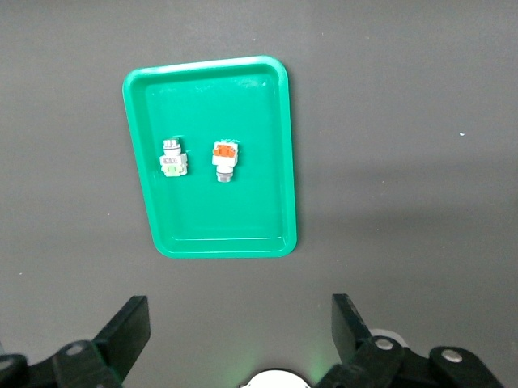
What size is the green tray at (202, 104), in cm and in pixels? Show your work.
True size ~ 33.3 cm
Edge pixels: (203, 62), (217, 257)
Apparent size = sqrt((217 - 203)**2 + (257 - 62)**2) = 196 px
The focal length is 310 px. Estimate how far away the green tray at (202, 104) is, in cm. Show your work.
Depth = focal length * true size / apparent size = 310 * 33.3 / 196 = 52.7 cm
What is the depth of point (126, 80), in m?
0.494
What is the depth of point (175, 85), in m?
0.513
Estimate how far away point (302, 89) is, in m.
0.490
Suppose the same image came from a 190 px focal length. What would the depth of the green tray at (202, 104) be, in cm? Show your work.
Depth = focal length * true size / apparent size = 190 * 33.3 / 196 = 32.3 cm
